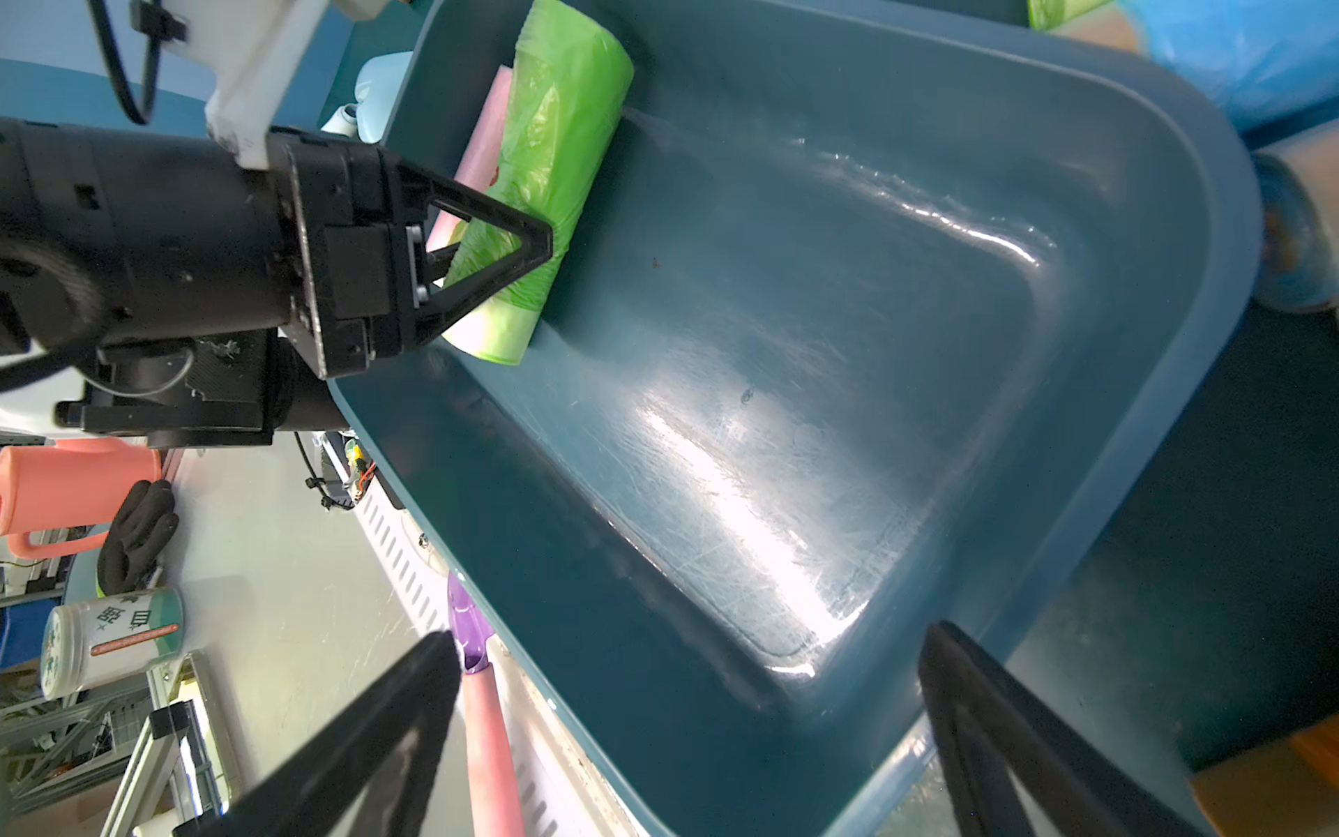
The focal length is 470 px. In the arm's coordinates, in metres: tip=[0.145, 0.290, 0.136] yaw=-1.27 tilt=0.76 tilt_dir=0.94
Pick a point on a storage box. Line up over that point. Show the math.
Storage box: pixel (798, 363)
Going straight down, the gripper lands at: (823, 560)
Gap right in the picture ≈ -0.008 m
Gap up in the picture ≈ 0.081 m
Picture right, in the arm's axes = (cos(yaw), sin(yaw)) = (cos(-1.27), sin(-1.27)) = (0.296, -0.955)
Picture up, in the arm's axes = (-sin(yaw), cos(yaw)) = (0.955, 0.296)
Move = gap right × picture right + gap up × picture up = -0.008 × (0.296, -0.955) + 0.081 × (0.955, 0.296) = (0.075, 0.032) m
Target = tip + move = (0.145, 0.290) + (0.075, 0.032) = (0.220, 0.322) m
Length of the move = √(0.075² + 0.032²) = 0.082 m
Lined up before the move (within 0.02 m)? 0.082 ≥ 0.02, so no
